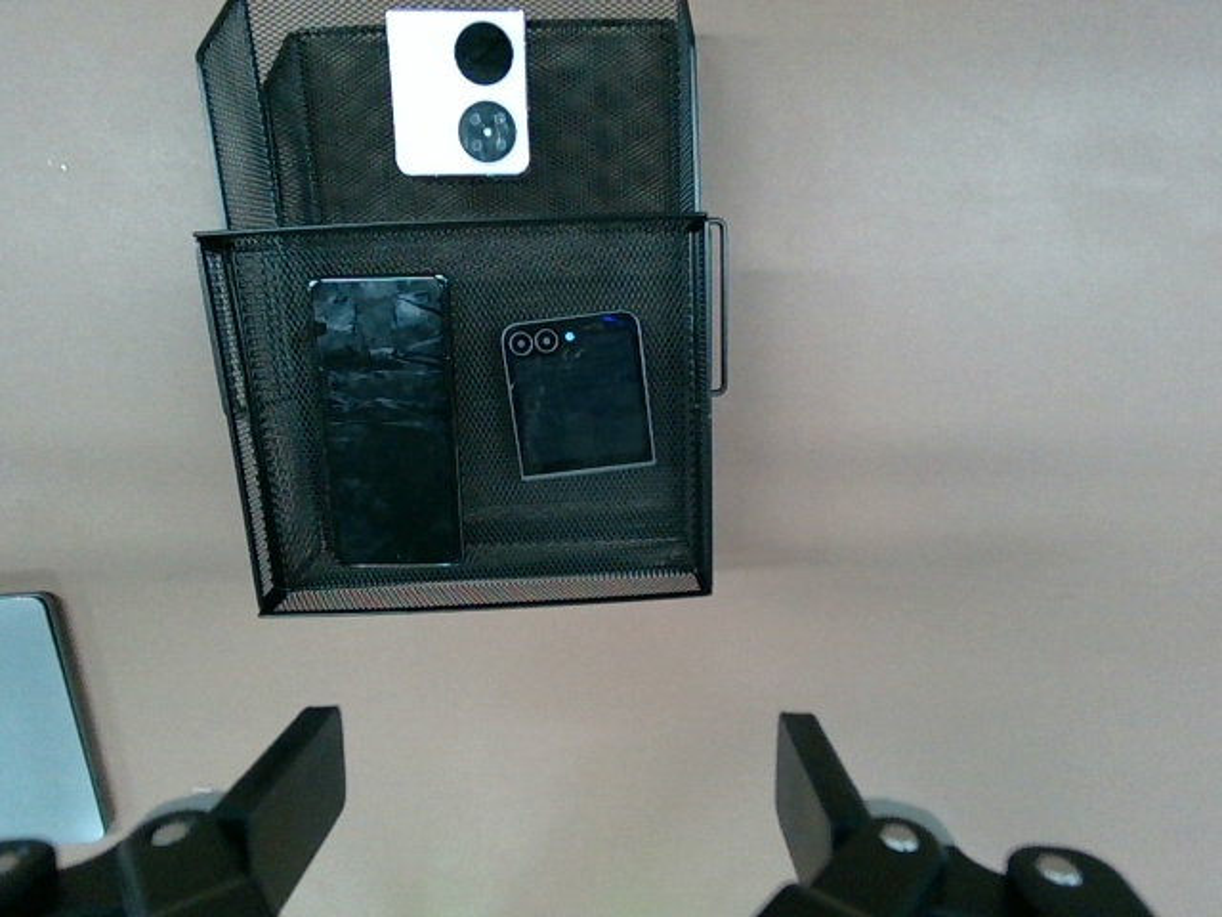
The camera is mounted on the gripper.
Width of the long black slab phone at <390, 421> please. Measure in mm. 68
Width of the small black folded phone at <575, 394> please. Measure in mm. 70
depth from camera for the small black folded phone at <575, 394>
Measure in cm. 38.6
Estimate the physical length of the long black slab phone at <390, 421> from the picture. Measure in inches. 6.1
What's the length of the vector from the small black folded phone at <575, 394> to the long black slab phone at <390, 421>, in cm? 9.8
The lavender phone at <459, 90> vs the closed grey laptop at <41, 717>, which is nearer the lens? lavender phone
